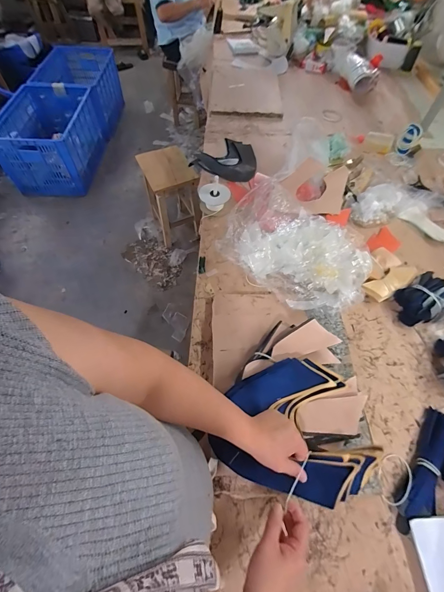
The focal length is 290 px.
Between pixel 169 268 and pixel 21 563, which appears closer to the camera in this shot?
pixel 21 563

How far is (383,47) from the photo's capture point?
1207mm

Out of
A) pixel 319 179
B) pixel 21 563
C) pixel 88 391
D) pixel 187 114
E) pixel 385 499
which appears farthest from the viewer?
pixel 187 114

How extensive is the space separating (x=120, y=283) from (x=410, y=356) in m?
1.387

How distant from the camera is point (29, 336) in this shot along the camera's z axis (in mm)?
209

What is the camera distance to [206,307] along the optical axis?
0.715m

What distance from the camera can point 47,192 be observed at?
6.039ft

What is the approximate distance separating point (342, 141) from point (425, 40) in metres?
0.834

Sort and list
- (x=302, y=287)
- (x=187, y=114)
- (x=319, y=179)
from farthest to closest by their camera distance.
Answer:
1. (x=187, y=114)
2. (x=319, y=179)
3. (x=302, y=287)

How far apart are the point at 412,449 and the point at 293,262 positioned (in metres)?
0.455

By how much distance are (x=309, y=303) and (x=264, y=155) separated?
0.638m

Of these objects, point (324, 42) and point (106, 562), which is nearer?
point (106, 562)

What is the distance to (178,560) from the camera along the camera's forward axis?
0.733ft

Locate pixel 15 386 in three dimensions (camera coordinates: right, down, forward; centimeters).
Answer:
(-13.3, 5.7, 19.2)

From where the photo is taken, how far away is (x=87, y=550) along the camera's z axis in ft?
0.626

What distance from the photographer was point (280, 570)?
382 mm

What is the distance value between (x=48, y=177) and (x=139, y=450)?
2009 mm

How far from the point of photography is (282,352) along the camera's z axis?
596 millimetres

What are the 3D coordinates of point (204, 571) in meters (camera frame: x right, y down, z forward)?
(-0.014, 0.217, 0.241)

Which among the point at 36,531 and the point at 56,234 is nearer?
the point at 36,531

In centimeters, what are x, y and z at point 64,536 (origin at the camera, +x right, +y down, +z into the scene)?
(-9.4, 14.3, 18.3)

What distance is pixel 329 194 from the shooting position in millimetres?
860

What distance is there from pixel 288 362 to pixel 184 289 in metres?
1.073
